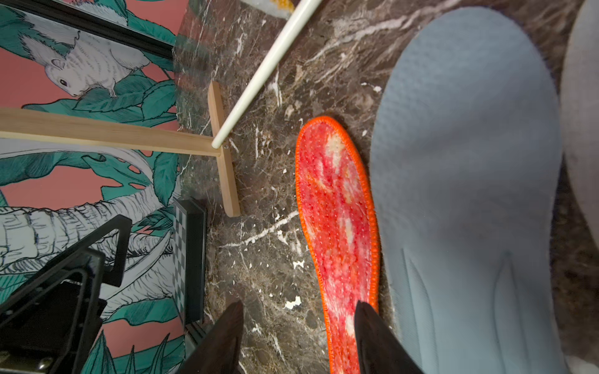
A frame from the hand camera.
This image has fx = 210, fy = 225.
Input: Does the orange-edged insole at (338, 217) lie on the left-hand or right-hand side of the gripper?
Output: right
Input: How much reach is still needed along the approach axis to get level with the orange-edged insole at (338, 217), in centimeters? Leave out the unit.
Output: 8.4
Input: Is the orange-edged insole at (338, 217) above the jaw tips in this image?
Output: yes
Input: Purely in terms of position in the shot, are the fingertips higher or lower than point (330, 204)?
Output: lower
